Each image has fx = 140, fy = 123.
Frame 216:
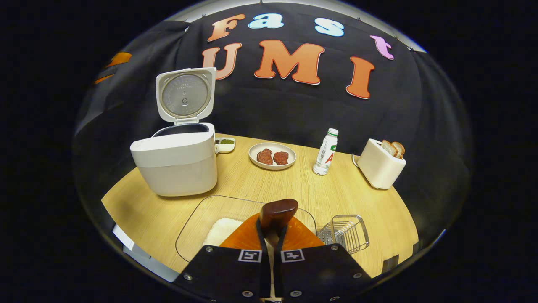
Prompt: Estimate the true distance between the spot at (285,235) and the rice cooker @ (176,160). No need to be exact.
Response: 0.27 m

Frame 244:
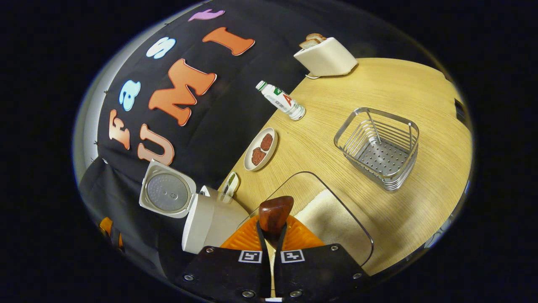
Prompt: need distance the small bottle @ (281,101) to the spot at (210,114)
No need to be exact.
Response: 0.45 m

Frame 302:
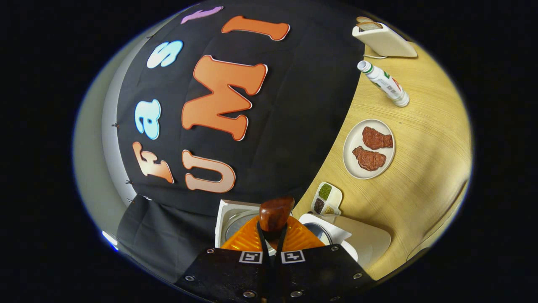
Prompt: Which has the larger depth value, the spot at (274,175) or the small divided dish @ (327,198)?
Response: The spot at (274,175)

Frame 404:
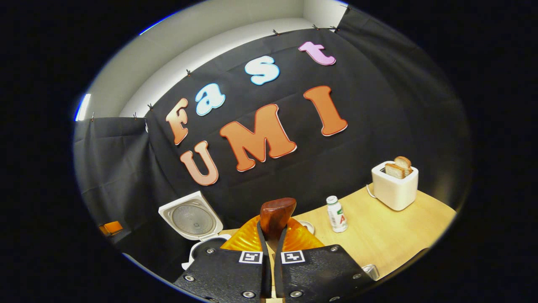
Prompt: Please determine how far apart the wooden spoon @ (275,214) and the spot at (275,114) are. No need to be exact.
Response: 0.66 m

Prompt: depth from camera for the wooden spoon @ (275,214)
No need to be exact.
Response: 0.10 m

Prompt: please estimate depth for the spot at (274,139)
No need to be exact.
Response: 0.71 m

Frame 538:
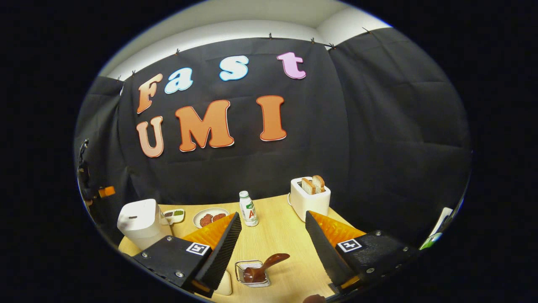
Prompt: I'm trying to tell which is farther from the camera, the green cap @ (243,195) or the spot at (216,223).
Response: The green cap @ (243,195)

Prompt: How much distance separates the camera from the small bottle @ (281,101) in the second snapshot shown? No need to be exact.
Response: 0.39 m

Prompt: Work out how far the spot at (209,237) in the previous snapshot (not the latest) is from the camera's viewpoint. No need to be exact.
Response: 0.45 m

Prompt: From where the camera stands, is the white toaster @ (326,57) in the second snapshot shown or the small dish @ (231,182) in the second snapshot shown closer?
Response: The white toaster

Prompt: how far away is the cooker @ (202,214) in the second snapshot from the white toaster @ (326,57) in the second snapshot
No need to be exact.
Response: 0.60 m

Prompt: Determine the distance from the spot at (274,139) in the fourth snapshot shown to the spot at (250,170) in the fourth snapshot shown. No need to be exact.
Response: 0.24 m

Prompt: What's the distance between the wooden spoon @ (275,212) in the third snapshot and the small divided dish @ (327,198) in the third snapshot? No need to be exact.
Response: 0.46 m

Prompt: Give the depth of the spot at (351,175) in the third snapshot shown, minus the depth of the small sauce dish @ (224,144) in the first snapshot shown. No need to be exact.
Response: -0.24 m

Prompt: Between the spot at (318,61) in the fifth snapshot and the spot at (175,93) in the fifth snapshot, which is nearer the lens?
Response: The spot at (175,93) in the fifth snapshot

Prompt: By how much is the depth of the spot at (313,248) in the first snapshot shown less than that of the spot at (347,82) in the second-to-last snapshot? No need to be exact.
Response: 0.54 m

